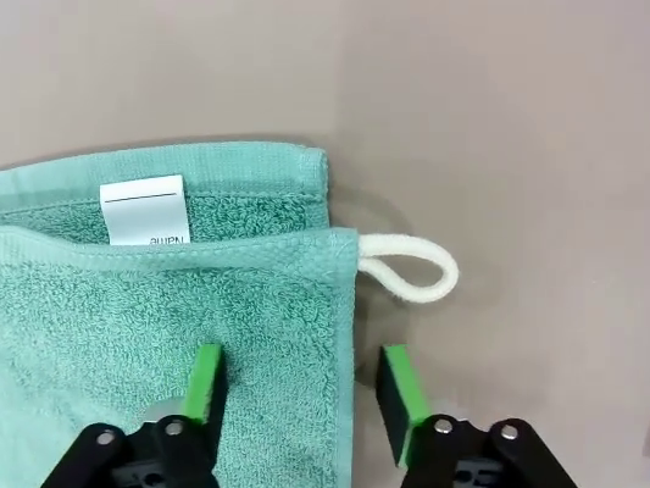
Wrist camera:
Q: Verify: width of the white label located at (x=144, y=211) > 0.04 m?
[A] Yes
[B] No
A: B
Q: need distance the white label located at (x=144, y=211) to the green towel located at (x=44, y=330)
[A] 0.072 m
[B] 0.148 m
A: A
